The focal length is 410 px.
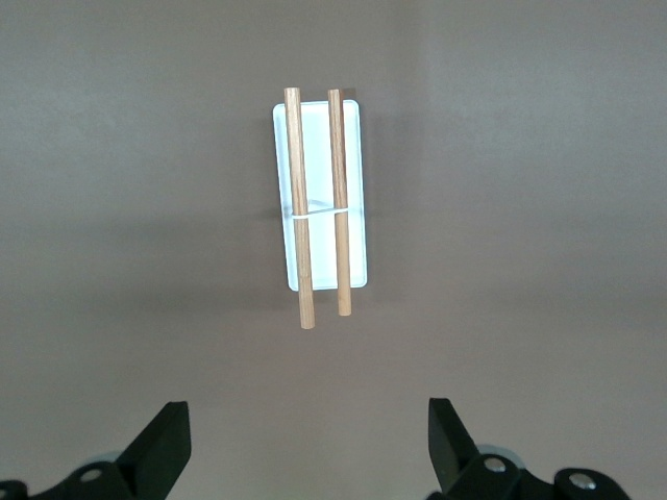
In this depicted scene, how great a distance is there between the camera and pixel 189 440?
15.4cm

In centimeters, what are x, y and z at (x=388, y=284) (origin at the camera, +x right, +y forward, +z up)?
(7.0, 55.3, -4.1)

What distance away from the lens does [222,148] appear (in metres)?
0.508

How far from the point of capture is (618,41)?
486 mm

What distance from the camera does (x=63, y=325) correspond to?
559 mm

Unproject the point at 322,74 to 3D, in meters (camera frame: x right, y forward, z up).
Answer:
(-0.017, 0.489, 0.219)

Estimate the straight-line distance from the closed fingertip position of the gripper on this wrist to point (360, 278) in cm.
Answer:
38.2

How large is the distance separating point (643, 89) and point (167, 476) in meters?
0.637

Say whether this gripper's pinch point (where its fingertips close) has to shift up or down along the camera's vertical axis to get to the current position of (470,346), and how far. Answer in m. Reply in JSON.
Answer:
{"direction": "down", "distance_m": 0.069}

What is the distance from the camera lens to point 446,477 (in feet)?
0.412

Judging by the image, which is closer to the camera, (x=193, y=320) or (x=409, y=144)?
(x=409, y=144)

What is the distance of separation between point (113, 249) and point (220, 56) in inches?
11.22

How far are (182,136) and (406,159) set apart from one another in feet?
0.930

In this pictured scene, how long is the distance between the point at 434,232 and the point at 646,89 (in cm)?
31.4

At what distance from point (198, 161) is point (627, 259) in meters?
0.590

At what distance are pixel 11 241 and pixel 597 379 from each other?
33.19 inches

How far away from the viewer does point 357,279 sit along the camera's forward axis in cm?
54.3

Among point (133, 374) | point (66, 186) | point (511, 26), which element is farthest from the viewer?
point (133, 374)

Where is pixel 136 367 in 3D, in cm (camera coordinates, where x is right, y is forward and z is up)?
(-28.8, 57.5, -16.2)

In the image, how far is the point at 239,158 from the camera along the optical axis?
20.11 inches

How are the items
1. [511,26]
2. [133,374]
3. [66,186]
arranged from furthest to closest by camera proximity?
[133,374] > [66,186] > [511,26]

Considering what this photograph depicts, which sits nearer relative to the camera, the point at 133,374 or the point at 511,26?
the point at 511,26

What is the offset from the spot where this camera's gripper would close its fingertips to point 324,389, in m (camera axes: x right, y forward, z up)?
(-0.007, 0.425, -0.134)

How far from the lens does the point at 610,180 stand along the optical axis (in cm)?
52.5

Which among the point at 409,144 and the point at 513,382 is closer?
the point at 409,144

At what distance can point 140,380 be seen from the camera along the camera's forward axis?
58.0 cm

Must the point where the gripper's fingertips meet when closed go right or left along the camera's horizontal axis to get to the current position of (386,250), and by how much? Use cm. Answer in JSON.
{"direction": "right", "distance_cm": 7.6}
